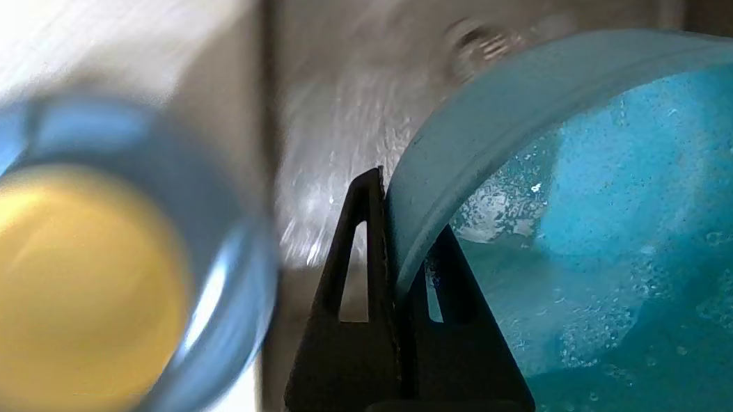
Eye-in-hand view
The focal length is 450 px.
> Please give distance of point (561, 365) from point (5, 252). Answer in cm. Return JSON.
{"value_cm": 28.2}
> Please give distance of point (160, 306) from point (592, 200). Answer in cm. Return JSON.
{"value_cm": 22.7}
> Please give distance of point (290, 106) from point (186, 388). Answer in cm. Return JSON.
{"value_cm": 30.8}
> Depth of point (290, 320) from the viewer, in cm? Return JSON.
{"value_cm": 47.7}
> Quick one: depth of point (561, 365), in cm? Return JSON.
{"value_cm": 17.1}
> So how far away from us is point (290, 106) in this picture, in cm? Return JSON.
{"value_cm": 48.1}
